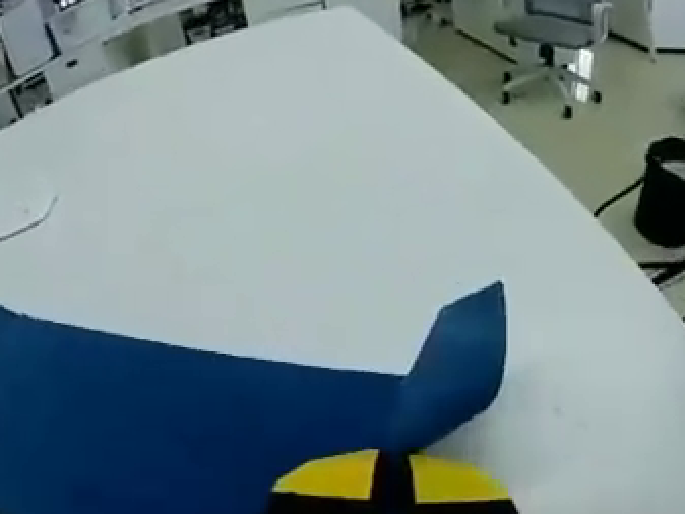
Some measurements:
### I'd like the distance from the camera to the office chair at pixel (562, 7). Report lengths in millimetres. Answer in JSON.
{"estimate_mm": 1785}

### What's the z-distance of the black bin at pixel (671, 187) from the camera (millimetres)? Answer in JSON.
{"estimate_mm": 1042}

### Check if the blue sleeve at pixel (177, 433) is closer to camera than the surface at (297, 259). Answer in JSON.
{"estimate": true}

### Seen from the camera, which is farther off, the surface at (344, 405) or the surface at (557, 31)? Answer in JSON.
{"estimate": "surface at (557, 31)"}

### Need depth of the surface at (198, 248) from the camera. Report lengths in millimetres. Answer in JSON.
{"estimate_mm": 303}

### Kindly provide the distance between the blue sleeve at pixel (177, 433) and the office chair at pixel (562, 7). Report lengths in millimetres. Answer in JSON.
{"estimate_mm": 2465}

